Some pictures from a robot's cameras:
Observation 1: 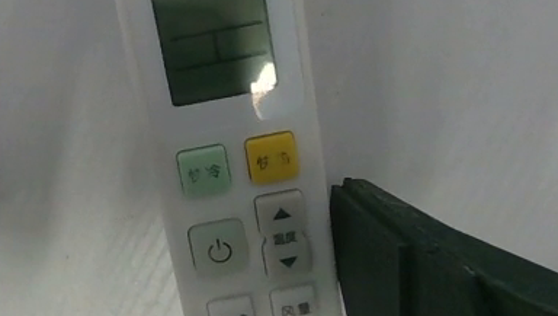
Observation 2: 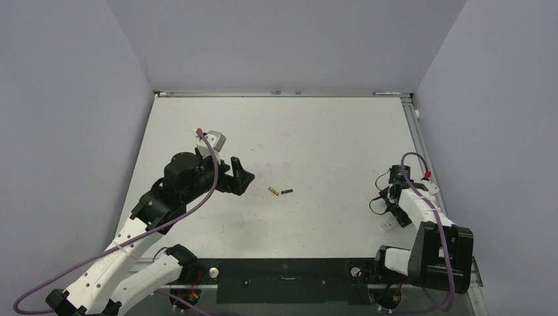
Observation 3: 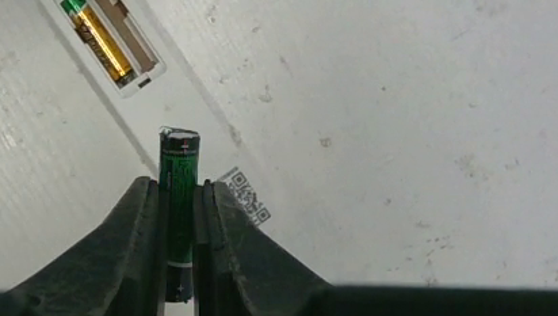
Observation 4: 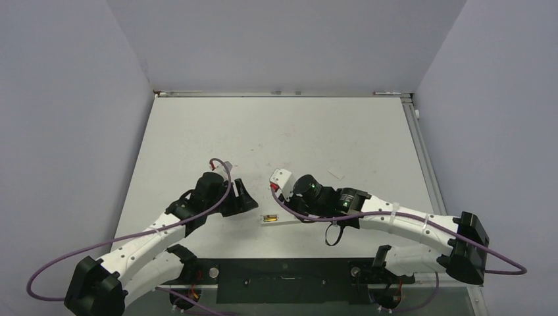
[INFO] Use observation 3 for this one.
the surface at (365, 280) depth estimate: 30.7 cm
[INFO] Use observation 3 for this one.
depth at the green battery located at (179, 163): 13.9 cm
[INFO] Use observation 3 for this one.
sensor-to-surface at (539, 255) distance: 32.8 cm
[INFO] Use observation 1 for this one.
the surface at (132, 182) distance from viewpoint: 15.0 cm
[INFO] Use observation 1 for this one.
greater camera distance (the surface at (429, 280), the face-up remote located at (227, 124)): The face-up remote located at (227, 124)
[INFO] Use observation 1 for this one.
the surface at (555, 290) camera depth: 8.8 cm
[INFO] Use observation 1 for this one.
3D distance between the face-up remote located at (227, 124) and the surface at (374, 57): 4.4 cm
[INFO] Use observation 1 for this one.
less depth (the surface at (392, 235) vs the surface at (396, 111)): The surface at (392, 235)
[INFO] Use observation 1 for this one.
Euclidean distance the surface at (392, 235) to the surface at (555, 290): 3.1 cm
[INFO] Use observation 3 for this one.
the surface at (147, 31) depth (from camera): 25.0 cm
